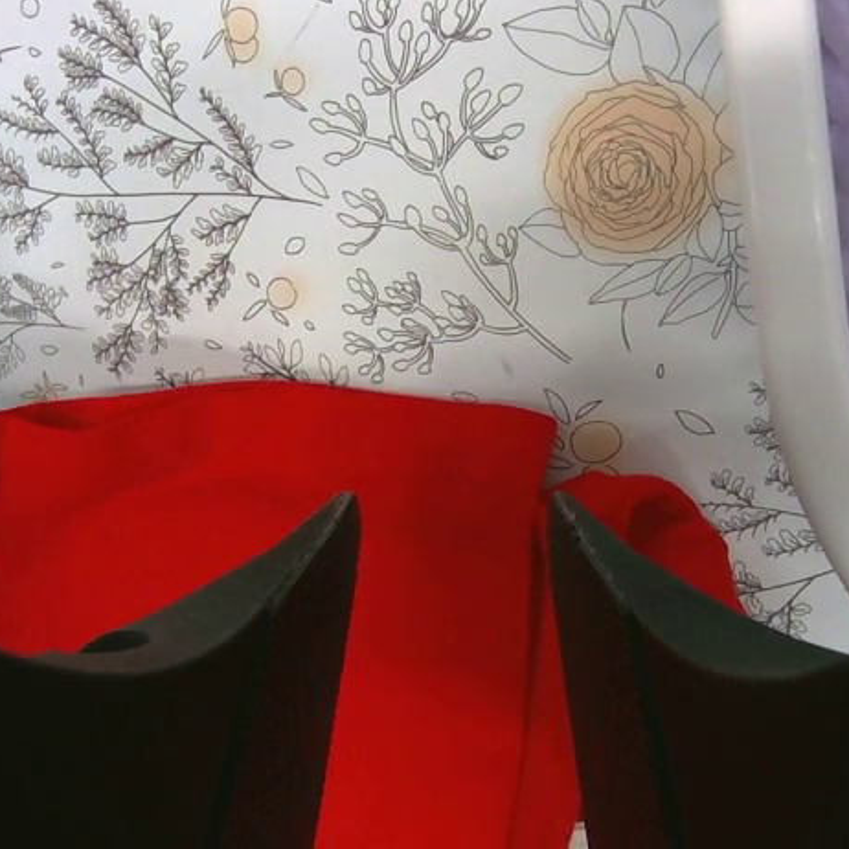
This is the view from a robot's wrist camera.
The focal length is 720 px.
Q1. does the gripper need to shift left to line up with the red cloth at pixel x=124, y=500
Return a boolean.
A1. true

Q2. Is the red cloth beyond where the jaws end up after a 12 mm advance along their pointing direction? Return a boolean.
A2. true

